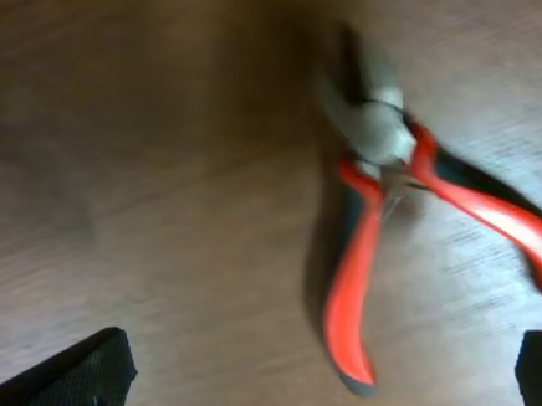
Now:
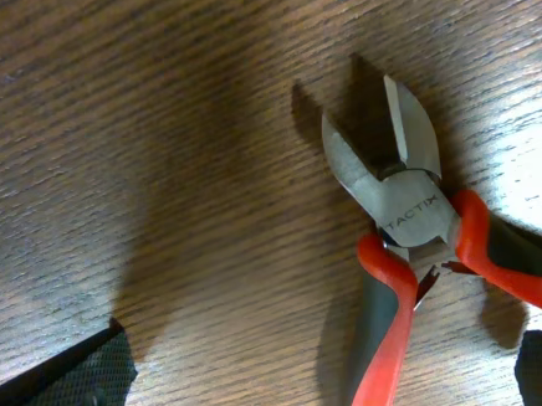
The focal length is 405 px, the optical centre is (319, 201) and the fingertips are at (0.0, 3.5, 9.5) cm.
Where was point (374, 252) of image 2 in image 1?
[349, 169]
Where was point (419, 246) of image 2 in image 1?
[384, 164]
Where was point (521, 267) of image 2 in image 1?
[461, 182]
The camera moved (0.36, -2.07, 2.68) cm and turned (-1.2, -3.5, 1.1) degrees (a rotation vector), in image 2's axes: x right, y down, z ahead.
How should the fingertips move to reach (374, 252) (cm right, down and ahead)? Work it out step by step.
Same point in image 1: (349, 169)
Lens distortion: small
Corrected for the turn = (349, 169) rotated by (1.2, 3.5, -1.1) degrees = (373, 159)
Parallax in y = 159 - 252 = -93 px
Pixels from centre = 159 - 201 = -42 px
Depth = (focal length * move down - pixels from centre * move ahead) / parallax = (405 * (-2.07) - (-42) * 2.68) / (-93) = (-838.35 - (-112.56)) / (-93) = -725.79 / (-93) = 7.8 cm
Right of the camera = (x - centre x) * depth / focal length = (374 - 319) * 7.8 / 405 = 1.1 cm
Down from the camera = (y - centre y) * depth / focal length = (252 - 201) * 7.8 / 405 = 1.0 cm
From the fingertips = (right, down, depth) - fingertips = (1.1, 1.0, 7.8) - (0.0, 3.5, 9.5) = (1.1, -2.5, -1.7) cm
Would the fingertips close on that exact spot? no
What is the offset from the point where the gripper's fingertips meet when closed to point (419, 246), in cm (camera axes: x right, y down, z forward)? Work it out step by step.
Same point in image 1: (384, 164)
Lens distortion: small
Corrected for the turn = (384, 164) rotated by (1.2, 3.5, -1.1) degrees = (409, 153)
Parallax in y = 153 - 246 = -93 px
Pixels from centre = 153 - 201 = -48 px
Depth = (focal length * move down - pixels from centre * move ahead) / parallax = (405 * (-2.07) - (-48) * 2.68) / (-93) = (-838.35 - (-128.64)) / (-93) = -709.71 / (-93) = 7.6 cm
Right of the camera = (x - centre x) * depth / focal length = (419 - 319) * 7.6 / 405 = 1.9 cm
Down from the camera = (y - centre y) * depth / focal length = (246 - 201) * 7.6 / 405 = 0.8 cm
From the fingertips = (right, down, depth) - fingertips = (1.9, 0.8, 7.6) - (0.0, 3.5, 9.5) = (1.9, -2.7, -1.9) cm
Would the fingertips close on that exact spot? no
